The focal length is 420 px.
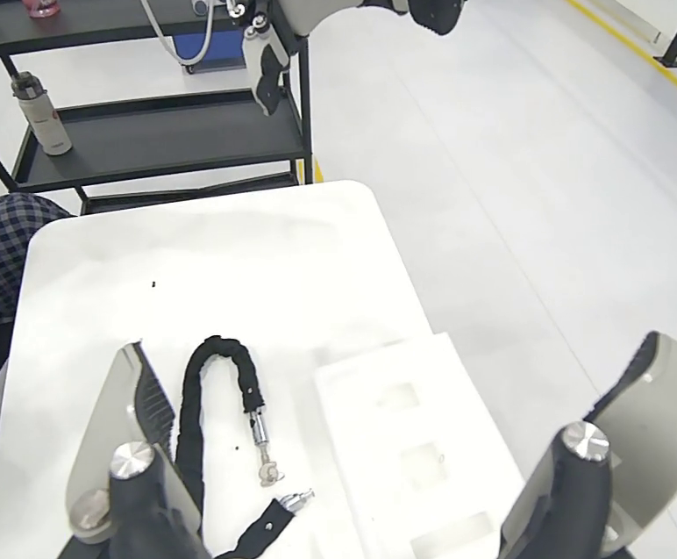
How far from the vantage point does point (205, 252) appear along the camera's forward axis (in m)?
0.717

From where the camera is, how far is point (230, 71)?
223.7 cm

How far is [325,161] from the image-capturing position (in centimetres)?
181.3

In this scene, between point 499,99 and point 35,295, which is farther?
point 499,99

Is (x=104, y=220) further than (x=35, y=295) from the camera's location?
Yes

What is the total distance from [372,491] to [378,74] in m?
2.222

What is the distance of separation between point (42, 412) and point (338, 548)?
1.370ft

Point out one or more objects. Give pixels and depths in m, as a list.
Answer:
- small silver key [270,471]: 0.505 m
- black shelf cart [132,126]: 1.263 m

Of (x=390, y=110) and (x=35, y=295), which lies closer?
(x=35, y=295)

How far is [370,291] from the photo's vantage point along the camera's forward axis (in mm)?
676

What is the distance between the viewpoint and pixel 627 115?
6.930 ft

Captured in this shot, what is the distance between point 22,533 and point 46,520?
2.8cm

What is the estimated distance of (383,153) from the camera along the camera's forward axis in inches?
73.14

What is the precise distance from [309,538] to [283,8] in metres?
0.502

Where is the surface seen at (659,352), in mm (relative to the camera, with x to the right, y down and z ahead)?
(65, 14, 78)

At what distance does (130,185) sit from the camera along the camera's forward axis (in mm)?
1594

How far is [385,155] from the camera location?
1844 millimetres

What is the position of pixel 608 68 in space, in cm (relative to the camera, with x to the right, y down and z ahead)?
(159.1, -126.7, 242.4)
